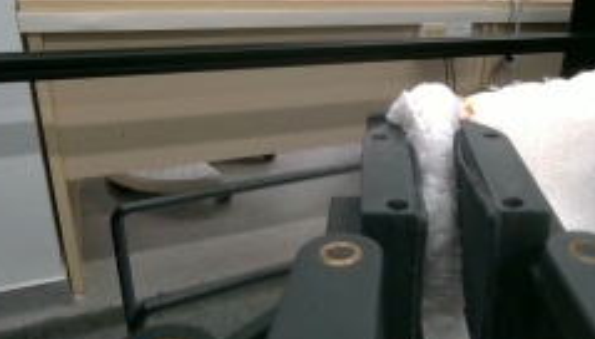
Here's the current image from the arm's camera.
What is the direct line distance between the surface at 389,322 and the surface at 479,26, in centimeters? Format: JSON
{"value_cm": 156.8}
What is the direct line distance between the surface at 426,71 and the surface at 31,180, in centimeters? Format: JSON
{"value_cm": 103.6}
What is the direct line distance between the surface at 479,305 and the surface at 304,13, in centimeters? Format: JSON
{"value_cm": 127.2}
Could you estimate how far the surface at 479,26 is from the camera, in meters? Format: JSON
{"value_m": 1.494}
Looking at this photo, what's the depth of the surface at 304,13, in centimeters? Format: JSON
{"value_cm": 128.9}
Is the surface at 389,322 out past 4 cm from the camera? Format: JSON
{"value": true}
